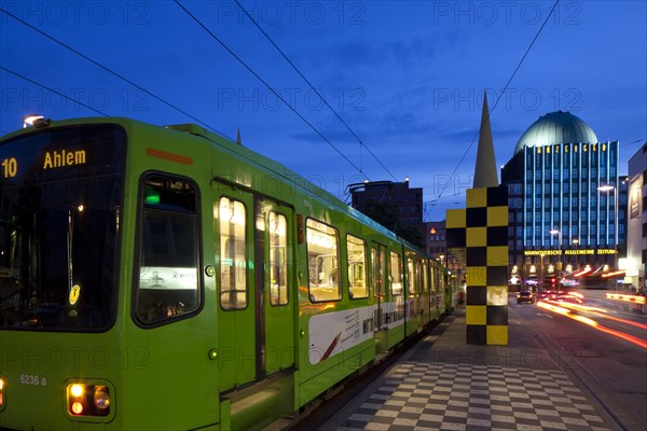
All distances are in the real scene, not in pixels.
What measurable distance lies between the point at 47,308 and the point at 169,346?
0.91 meters

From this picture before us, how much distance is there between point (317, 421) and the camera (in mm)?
6758

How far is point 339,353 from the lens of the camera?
717 cm

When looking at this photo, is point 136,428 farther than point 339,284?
No

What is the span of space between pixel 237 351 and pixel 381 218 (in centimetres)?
3303

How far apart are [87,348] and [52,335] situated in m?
0.33

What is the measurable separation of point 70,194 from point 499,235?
11.4 metres

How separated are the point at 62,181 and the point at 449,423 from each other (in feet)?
16.7

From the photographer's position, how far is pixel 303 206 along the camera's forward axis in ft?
20.4

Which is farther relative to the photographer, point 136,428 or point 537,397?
point 537,397

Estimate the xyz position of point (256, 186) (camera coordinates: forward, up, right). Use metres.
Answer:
(5.07, 0.28, -0.67)

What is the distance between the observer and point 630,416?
6.86 metres

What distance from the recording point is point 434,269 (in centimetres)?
2008

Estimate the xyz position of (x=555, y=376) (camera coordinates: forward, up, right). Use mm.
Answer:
(9180, -2905, 4187)

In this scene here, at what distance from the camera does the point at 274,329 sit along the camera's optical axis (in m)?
5.19

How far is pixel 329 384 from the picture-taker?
22.2 feet

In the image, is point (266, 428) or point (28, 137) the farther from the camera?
point (266, 428)

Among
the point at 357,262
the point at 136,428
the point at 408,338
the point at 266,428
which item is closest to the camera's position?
the point at 136,428

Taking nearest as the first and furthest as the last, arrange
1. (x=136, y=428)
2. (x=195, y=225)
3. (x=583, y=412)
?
(x=136, y=428) → (x=195, y=225) → (x=583, y=412)

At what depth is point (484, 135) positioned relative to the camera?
54.4 ft

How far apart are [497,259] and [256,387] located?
987cm

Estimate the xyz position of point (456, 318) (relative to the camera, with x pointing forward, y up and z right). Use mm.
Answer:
(24984, -5050, 6531)

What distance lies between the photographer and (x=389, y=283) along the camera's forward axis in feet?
35.8
